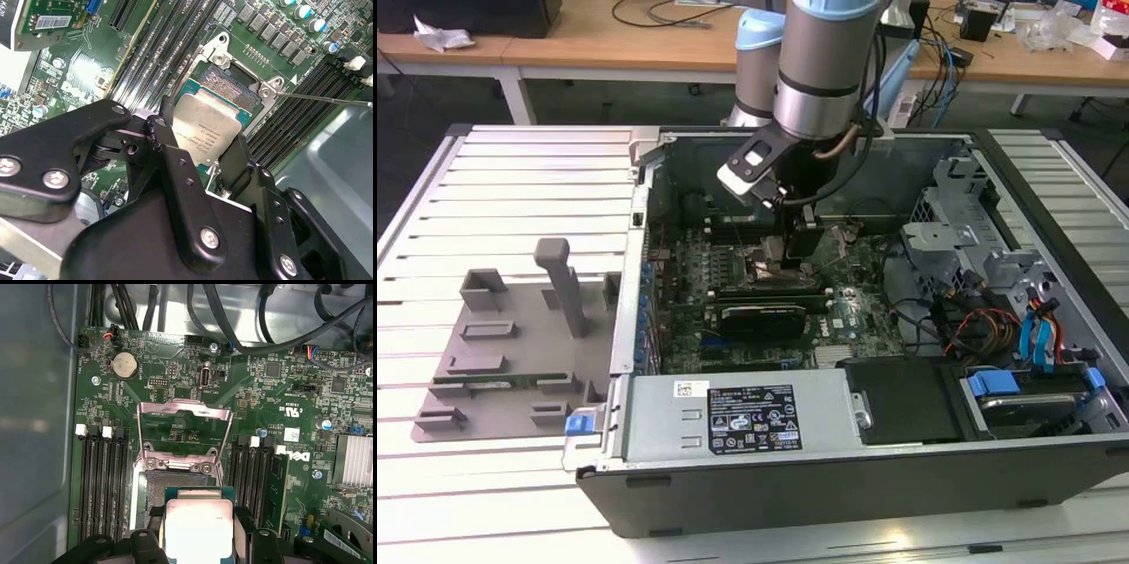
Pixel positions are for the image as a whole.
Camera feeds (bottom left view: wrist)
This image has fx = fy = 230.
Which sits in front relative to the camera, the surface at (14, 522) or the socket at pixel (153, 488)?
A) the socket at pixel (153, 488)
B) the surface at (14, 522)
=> B)
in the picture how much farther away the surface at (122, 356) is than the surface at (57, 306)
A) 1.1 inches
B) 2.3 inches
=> A)
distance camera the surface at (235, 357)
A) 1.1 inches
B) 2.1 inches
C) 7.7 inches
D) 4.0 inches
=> C)
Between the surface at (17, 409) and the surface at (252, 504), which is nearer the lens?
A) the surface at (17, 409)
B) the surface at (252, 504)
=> A)
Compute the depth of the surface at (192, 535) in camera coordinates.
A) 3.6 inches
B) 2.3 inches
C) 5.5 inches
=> C)
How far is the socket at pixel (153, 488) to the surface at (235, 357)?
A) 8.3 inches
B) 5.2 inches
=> B)
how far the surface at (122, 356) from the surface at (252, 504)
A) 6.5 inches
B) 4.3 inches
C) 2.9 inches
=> A)
